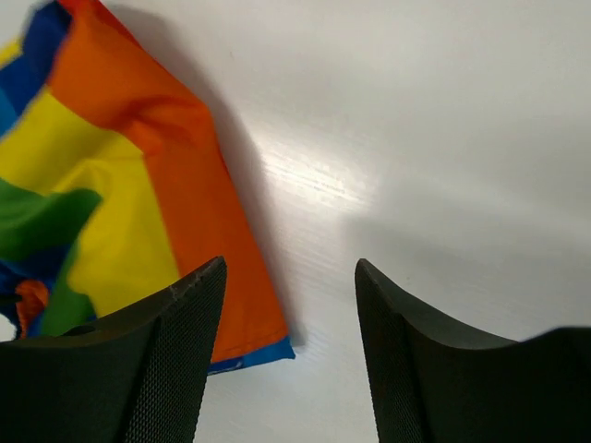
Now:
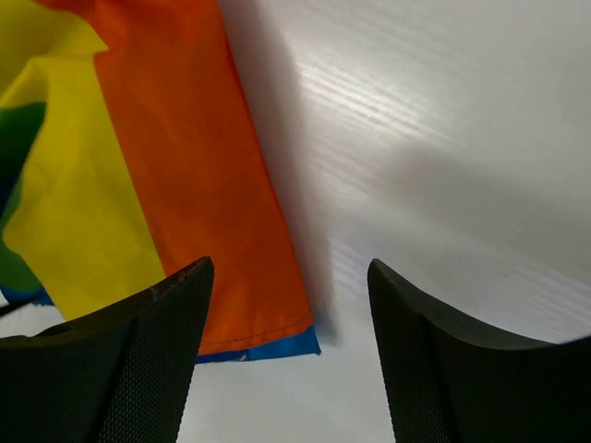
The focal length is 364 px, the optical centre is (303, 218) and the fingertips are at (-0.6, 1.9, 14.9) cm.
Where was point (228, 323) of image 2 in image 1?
[229, 334]
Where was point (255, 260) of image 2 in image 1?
[244, 287]
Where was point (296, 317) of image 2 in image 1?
[276, 327]
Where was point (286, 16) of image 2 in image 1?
[253, 126]
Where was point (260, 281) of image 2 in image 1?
[248, 302]
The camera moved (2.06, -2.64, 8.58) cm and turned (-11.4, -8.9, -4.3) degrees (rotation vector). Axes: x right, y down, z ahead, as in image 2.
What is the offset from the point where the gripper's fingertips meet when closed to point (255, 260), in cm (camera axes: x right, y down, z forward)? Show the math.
Same point in image 1: (244, 287)
Lens distortion: small
With the camera's turn undone = (244, 287) rotated by (11.4, 8.9, 4.3) degrees = (300, 211)
Parallax in y = 211 - 260 = -49 px
Pixels from centre = 211 - 218 = -7 px
Depth = (focal length * move down - pixels from centre * move ahead) / parallax = (364 * (-2.64) - (-7) * 8.58) / (-49) = (-960.96 - (-60.06)) / (-49) = -900.9 / (-49) = 18.4 cm
Right of the camera = (x - centre x) * depth / focal length = (255 - 303) * 18.4 / 364 = -2.4 cm
Down from the camera = (y - centre y) * depth / focal length = (260 - 218) * 18.4 / 364 = 2.1 cm
Offset = (right, down, depth) - fingertips = (-2.4, 2.1, 18.4) - (-0.6, 1.9, 14.9) = (-1.8, 0.2, 3.5) cm
If I closed now, would that point be between the fingertips? no
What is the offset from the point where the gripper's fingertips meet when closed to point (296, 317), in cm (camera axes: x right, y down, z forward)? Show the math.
Same point in image 1: (276, 327)
Lens distortion: small
With the camera's turn undone = (276, 327) rotated by (11.4, 8.9, 4.3) degrees = (328, 251)
Parallax in y = 251 - 317 = -66 px
Pixels from centre = 251 - 218 = 33 px
Depth = (focal length * move down - pixels from centre * move ahead) / parallax = (364 * (-2.64) - 33 * 8.58) / (-66) = (-960.96 - 283.14) / (-66) = -1244.1 / (-66) = 18.8 cm
Right of the camera = (x - centre x) * depth / focal length = (296 - 303) * 18.8 / 364 = -0.4 cm
Down from the camera = (y - centre y) * depth / focal length = (317 - 218) * 18.8 / 364 = 5.1 cm
Offset = (right, down, depth) - fingertips = (-0.4, 5.1, 18.8) - (-0.6, 1.9, 14.9) = (0.2, 3.2, 3.9) cm
If I closed now, would that point be between the fingertips? no
